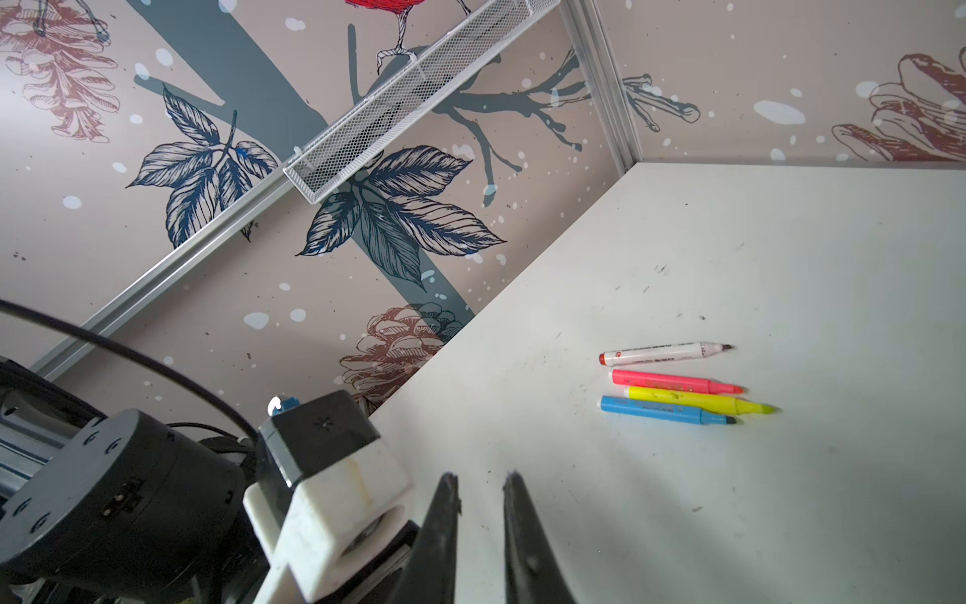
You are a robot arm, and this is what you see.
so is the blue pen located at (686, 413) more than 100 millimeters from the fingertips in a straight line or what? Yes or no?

yes

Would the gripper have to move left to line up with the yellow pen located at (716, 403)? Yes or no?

no

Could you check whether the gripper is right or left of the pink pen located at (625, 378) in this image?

left

